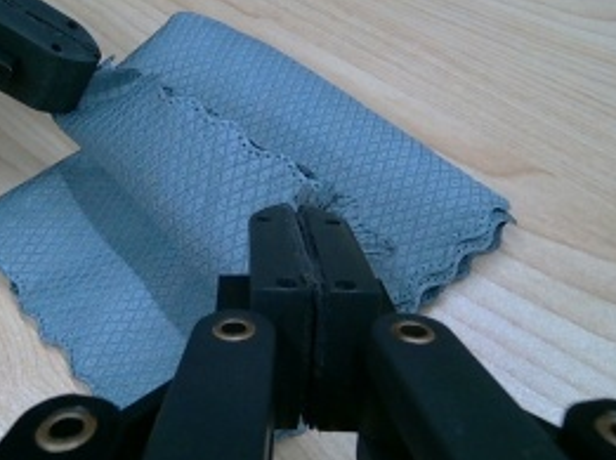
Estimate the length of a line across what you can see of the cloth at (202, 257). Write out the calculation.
Actual size ≈ 11.0 cm
Edge pixels: (85, 381), (351, 100)
Size in the image = √((351 - 85)² + (381 - 100)²) = 387 px
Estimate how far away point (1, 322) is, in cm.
15.0
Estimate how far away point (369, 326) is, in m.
0.074
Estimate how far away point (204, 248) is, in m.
0.111
